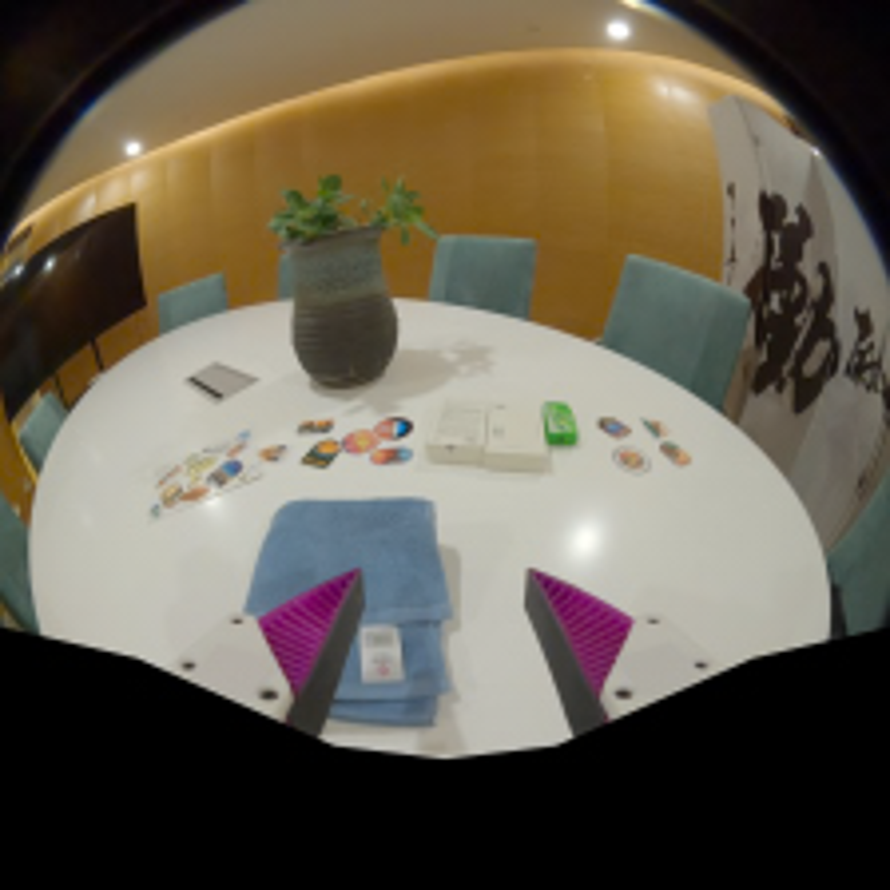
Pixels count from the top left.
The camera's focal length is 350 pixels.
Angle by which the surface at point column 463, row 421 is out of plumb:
89°
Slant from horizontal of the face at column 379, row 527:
17°
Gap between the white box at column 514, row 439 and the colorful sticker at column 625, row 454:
106 mm
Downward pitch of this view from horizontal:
37°
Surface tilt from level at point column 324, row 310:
78°
